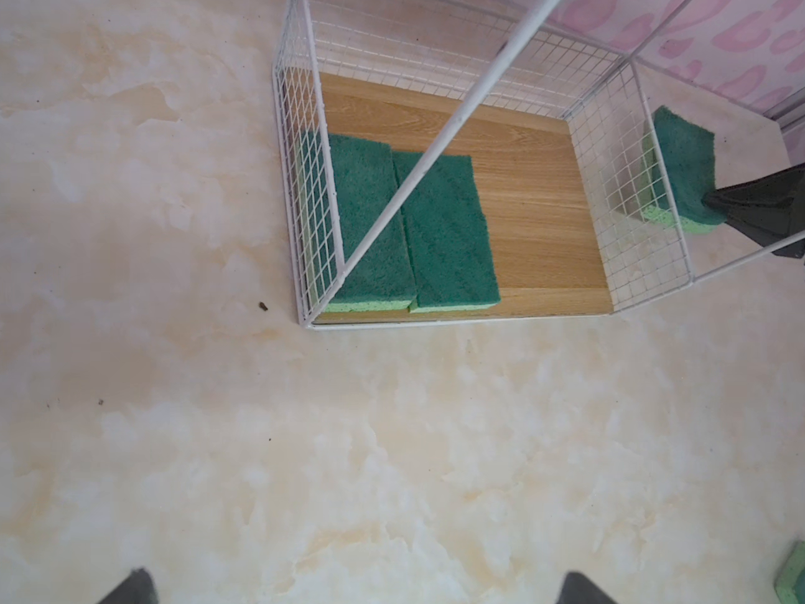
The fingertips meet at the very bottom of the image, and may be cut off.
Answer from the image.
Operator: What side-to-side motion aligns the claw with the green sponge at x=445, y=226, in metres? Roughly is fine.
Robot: 0.07 metres right
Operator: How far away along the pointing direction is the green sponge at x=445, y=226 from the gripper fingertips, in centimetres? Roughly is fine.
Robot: Around 25 centimetres
